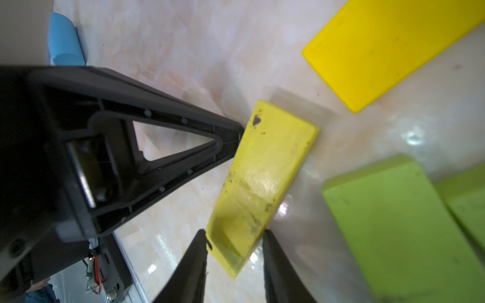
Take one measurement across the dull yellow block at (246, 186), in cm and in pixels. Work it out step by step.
True size ≈ 2.9 cm
Edges: (227, 176), (279, 204)
Size in pixels = √((279 − 227)² + (204 − 176)²) = 59 px
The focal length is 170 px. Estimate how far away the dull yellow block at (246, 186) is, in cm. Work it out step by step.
Depth = focal length × true size / size in pixels = 170 × 2.9 / 59 = 8.4 cm
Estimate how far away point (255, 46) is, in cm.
9.1
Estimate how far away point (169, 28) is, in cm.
12.6
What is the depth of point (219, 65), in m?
0.105
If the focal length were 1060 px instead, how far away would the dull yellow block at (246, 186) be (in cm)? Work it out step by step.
Depth = focal length × true size / size in pixels = 1060 × 2.9 / 59 = 52.1 cm
